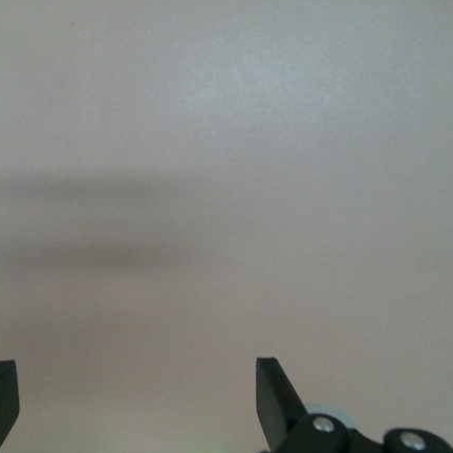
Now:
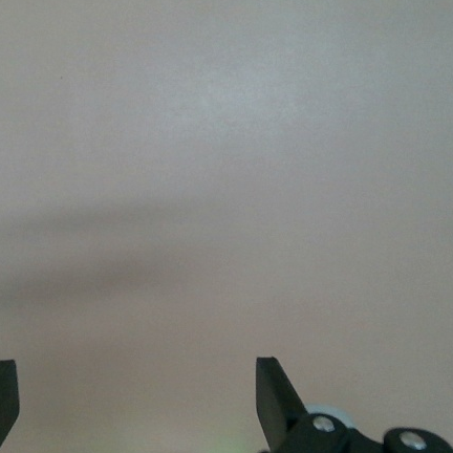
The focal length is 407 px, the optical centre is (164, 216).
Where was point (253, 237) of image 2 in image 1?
[269, 238]
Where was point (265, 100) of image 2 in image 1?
[307, 81]
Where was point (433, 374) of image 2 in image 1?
[446, 414]
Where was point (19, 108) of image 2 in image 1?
[19, 55]
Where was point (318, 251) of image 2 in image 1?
[340, 262]
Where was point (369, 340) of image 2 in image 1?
[381, 368]
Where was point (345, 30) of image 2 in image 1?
[414, 9]
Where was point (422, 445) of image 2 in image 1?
on the gripper
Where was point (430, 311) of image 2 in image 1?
out of view
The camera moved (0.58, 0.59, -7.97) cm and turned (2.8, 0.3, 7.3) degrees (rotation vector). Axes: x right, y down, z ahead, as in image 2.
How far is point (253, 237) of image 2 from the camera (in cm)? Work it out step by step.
Match in image 1: (269, 238)
Lens distortion: small
Without the rotation = (269, 238) rotated by (-2.8, -0.3, -7.3) degrees = (270, 244)
Parallax in x = 270 - 253 = 17 px
Pixels from centre = 270 - 164 = 106 px
Depth = (focal length * move right - pixels from centre * move ahead) / parallax = (407 * 0.58 - 106 * (-7.97)) / 17 = (236.06 - (-844.82)) / 17 = 1080.88 / 17 = 63.6 cm
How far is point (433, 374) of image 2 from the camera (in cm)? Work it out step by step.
Match in image 1: (446, 414)
Lens distortion: small
Without the rotation = (446, 414) rotated by (-2.8, -0.3, -7.3) degrees = (474, 400)
Parallax in x = 474 - 433 = 41 px
Pixels from centre = 474 - 164 = 310 px
Depth = (focal length * move right - pixels from centre * move ahead) / parallax = (407 * 0.58 - 310 * (-7.97)) / 41 = (236.06 - (-2470.7)) / 41 = 2706.76 / 41 = 66.0 cm
